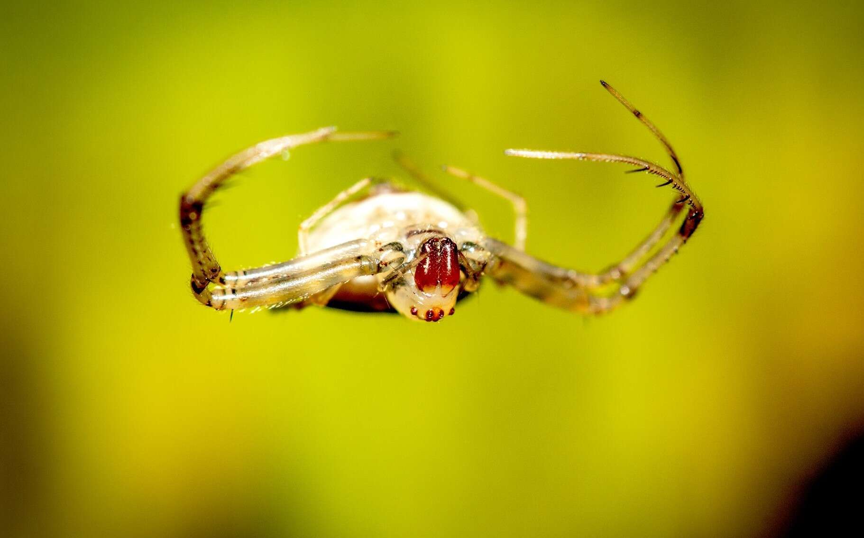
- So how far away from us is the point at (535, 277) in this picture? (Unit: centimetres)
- 2.0 centimetres.
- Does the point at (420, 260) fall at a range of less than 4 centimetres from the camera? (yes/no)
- Yes.
